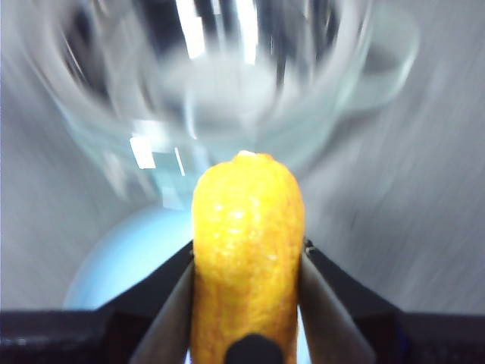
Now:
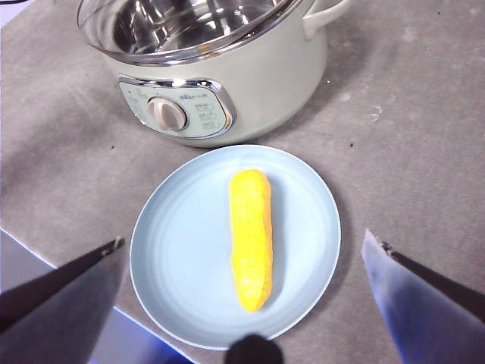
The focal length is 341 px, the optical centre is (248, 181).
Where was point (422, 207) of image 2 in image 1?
hidden
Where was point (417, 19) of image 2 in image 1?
[452, 49]
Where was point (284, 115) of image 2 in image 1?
hidden
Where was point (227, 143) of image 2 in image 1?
hidden
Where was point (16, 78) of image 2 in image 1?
out of view
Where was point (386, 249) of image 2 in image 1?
on the gripper
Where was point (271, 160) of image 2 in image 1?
hidden
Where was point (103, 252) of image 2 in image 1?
on the gripper
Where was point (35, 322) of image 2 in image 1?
on the gripper
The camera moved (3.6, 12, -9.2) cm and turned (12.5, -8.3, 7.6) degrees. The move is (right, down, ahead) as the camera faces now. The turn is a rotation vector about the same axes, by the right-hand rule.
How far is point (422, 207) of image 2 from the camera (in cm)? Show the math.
Match in image 1: hidden, so can't triangulate
Depth ~ 31.7 cm
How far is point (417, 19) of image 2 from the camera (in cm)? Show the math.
Match in image 1: (452, 49)
Lens distortion: small
With the camera's turn undone = (452, 49) rotated by (-12.5, 8.3, -7.6) degrees = (492, 91)
Shift in x = 492 - 417 = 75 px
Pixels from centre = 492 - 248 = 244 px
Depth = (focal length * move right - pixels from centre * move ahead) / shift = (341 * 3.6 - 244 * (-9.2)) / 75 = (1227.6 - (-2244.8)) / 75 = 3472.4 / 75 = 46.3 cm
